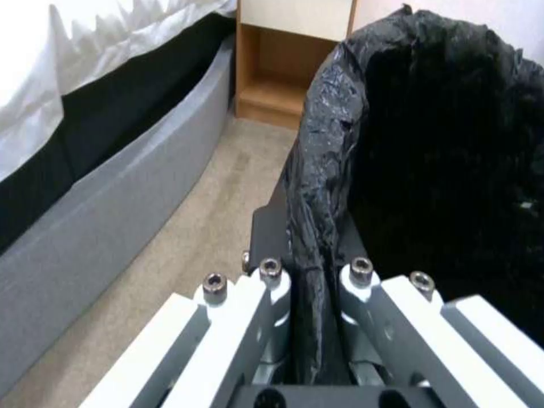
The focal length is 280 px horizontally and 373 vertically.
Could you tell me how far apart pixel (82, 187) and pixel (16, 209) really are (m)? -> 0.110 m
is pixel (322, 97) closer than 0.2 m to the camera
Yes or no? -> yes
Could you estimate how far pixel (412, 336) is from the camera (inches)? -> 2.7 in
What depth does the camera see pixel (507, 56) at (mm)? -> 154 mm
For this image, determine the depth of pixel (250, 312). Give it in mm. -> 77 mm
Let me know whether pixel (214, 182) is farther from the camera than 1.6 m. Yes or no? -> no
